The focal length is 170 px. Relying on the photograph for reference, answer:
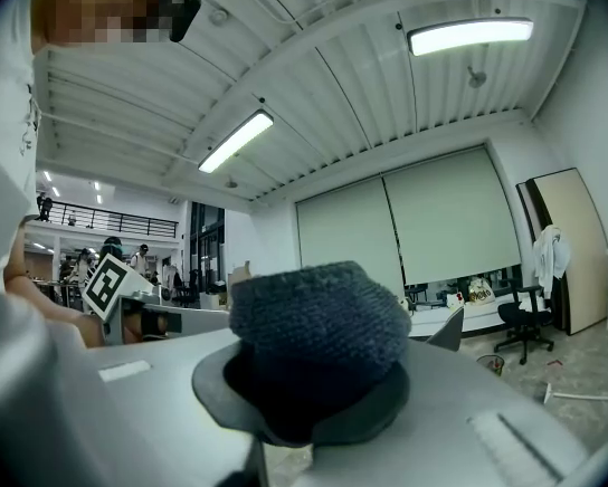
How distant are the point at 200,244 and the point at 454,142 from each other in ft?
25.562

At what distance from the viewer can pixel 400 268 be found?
2.301 m

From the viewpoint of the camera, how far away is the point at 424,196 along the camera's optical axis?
2.121m

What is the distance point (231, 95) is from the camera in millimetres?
1129

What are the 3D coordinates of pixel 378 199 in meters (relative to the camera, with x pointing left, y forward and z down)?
(-1.203, 2.532, -0.712)

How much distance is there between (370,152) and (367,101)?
94.9 centimetres

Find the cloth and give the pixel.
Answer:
(314, 315)

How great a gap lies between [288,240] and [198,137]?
225.6 cm

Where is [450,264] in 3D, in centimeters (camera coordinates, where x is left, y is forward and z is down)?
(-202.7, 187.6, 31.2)

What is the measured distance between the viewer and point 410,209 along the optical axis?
7.331 ft

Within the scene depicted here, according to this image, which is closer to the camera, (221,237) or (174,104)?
(174,104)

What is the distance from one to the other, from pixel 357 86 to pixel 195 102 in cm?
166.5

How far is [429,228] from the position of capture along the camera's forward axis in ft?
6.792

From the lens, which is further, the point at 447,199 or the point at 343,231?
the point at 343,231

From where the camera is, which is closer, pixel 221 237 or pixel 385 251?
pixel 385 251

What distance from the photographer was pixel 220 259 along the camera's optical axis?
5.102m

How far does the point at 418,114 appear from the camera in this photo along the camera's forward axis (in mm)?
1567

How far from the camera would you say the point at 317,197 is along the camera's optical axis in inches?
125.04
